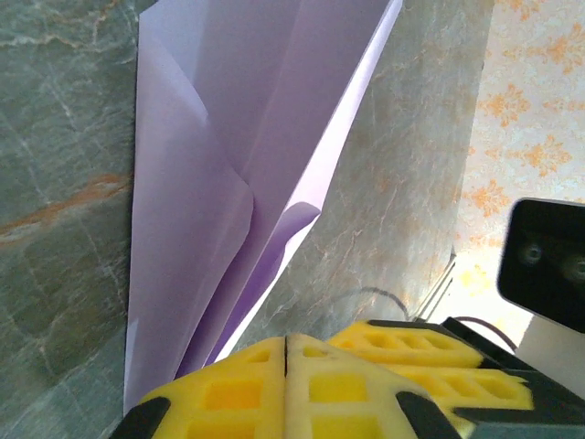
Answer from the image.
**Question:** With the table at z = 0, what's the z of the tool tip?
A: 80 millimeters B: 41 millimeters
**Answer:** B: 41 millimeters

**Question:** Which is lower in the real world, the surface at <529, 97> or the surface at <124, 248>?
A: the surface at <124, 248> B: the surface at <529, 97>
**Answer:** A: the surface at <124, 248>

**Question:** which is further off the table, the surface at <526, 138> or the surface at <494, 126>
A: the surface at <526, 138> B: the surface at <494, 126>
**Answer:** A: the surface at <526, 138>

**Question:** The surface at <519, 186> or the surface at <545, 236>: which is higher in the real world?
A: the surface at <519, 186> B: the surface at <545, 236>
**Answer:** B: the surface at <545, 236>

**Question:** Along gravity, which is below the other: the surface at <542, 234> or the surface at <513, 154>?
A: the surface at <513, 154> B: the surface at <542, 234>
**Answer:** A: the surface at <513, 154>

